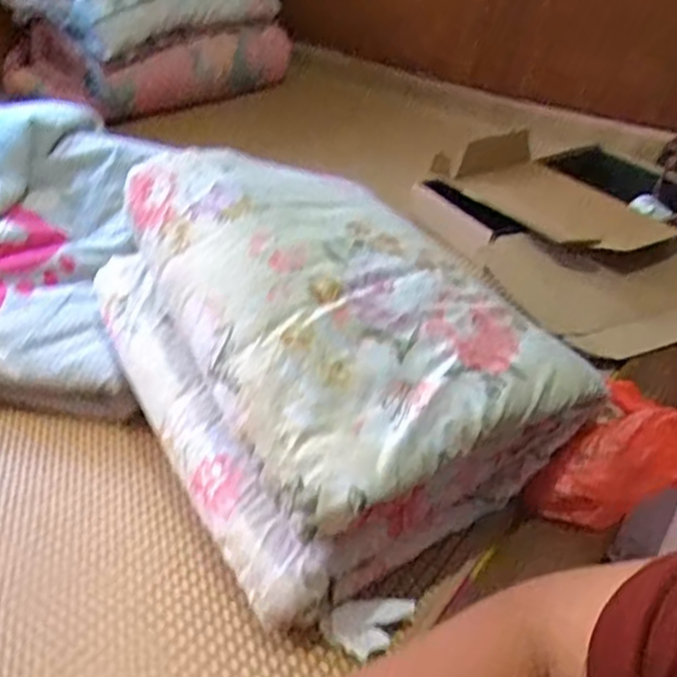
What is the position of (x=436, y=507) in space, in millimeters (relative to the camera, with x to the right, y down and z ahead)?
(109, 189, 853)

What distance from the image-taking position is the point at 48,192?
4.130 ft

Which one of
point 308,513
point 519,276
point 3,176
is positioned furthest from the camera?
point 519,276

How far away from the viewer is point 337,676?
741 mm

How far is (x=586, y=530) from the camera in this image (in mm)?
907

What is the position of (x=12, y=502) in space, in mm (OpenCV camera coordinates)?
(-380, 191, 874)

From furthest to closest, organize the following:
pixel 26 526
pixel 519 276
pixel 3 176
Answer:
pixel 519 276, pixel 3 176, pixel 26 526

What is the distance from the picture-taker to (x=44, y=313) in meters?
1.021

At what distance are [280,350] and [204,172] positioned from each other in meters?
0.259

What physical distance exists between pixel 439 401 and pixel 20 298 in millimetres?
603

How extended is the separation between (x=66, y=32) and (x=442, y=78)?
0.951 m

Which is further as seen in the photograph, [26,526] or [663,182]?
[663,182]

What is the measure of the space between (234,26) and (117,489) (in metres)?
1.280

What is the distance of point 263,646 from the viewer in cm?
76.1

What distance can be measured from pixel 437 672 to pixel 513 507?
2.013 feet

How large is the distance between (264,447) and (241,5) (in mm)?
1350

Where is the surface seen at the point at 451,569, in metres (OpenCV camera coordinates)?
(0.126, 0.259, 0.857)

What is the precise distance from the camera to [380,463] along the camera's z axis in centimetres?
71.2

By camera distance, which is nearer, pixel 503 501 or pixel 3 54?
pixel 503 501

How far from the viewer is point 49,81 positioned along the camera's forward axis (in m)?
1.862

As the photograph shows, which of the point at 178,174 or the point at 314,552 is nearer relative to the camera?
the point at 314,552

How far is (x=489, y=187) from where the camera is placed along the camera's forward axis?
1564 mm

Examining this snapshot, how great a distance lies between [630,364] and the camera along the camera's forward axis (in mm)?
1266
